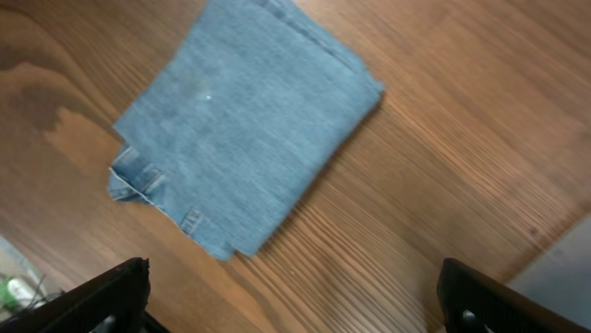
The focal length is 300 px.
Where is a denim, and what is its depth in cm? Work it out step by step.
Location: (235, 128)
Opposite edges: (164, 212), (315, 23)
Size in the image = √((315 - 164)² + (212 - 23)²) = 242 px
True size ≈ 21.4 cm
Distance from the camera = focal length × true size / size in the image = 300 × 21.4 / 242 = 26.5 cm
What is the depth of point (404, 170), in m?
0.295
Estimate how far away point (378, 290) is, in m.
0.313
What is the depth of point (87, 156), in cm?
33.9
